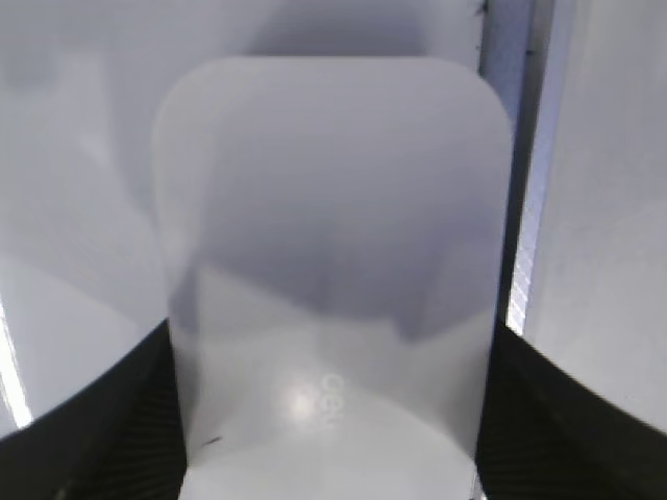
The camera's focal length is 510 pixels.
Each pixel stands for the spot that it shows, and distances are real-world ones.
* **the spot at column 397, row 121 to the spot at column 593, row 379 straight line:** 117 millimetres
* **direct distance the spot at column 602, row 417–the spot at column 461, row 233:** 36 millimetres
* **the spot at column 593, row 379 depth from viewpoint:** 157 millimetres
* **viewer distance to the spot at column 461, row 233:** 93 millimetres
* **deeper object, the spot at column 263, row 159 vs the spot at column 646, row 143:** the spot at column 646, row 143
* **the spot at column 48, row 191 depth from viewpoint:** 119 millimetres
* **distance from camera to the spot at column 602, row 417:** 75 millimetres
